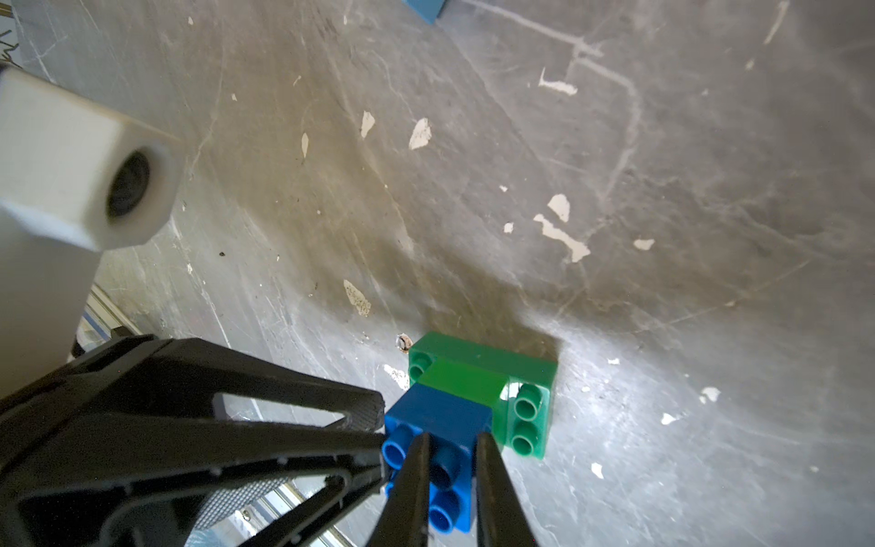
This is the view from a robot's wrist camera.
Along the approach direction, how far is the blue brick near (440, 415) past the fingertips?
around 0.2 in
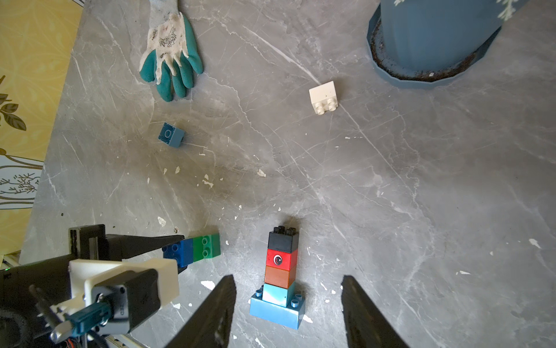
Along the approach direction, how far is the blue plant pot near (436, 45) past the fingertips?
around 6.4 in
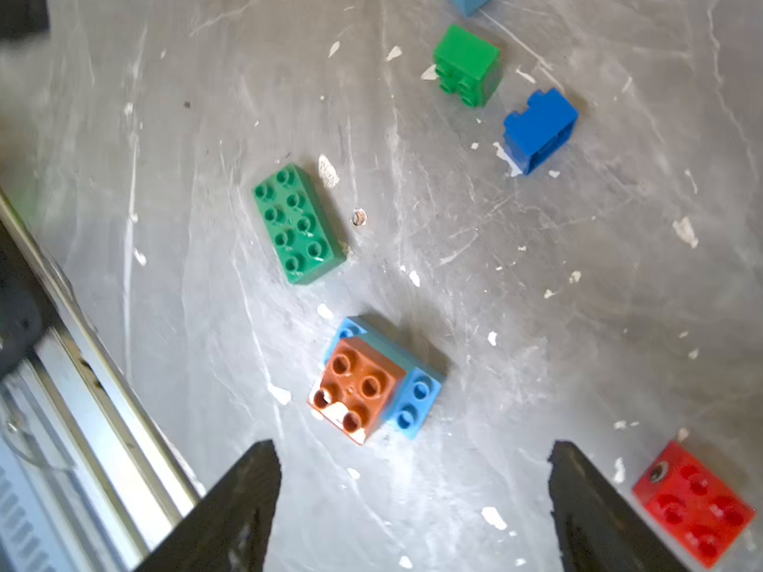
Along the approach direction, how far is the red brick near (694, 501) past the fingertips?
around 1.8 in
